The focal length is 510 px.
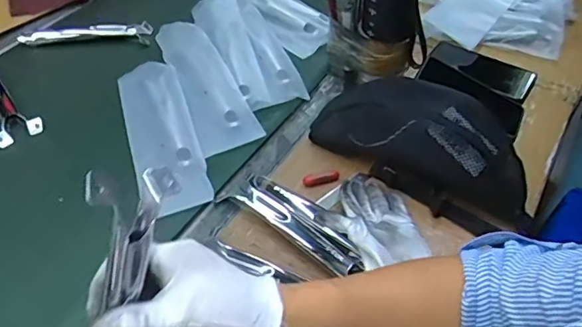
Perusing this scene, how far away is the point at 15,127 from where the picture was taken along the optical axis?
729mm

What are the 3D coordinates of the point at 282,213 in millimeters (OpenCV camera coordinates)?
(-10, 59, 609)

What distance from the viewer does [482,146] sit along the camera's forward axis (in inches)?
24.19

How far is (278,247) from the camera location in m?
0.60

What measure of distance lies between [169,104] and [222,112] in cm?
7.9

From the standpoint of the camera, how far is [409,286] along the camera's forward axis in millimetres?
407

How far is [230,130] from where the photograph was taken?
718mm

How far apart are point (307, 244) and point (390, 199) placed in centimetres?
13.1

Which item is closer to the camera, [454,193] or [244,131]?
[454,193]

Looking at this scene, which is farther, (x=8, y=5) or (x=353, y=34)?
(x=8, y=5)

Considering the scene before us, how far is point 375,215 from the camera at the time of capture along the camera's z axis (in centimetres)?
61.8

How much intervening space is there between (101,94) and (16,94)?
0.12 m

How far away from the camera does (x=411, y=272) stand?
1.372 feet

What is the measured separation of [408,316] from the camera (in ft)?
1.29

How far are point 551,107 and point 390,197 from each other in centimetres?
33.6

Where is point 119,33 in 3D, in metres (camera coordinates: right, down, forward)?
(-0.294, -0.222, 0.878)

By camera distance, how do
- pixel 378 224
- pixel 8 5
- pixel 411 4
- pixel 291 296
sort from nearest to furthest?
pixel 291 296 < pixel 378 224 < pixel 411 4 < pixel 8 5

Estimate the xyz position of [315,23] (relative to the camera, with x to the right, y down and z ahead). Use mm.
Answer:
(42, -245, 898)

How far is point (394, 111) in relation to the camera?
24.95 inches

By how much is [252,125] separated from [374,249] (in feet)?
0.89

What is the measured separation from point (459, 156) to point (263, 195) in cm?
24.0

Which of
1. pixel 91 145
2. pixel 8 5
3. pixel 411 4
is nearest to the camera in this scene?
pixel 411 4

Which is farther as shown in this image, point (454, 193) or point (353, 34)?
point (353, 34)
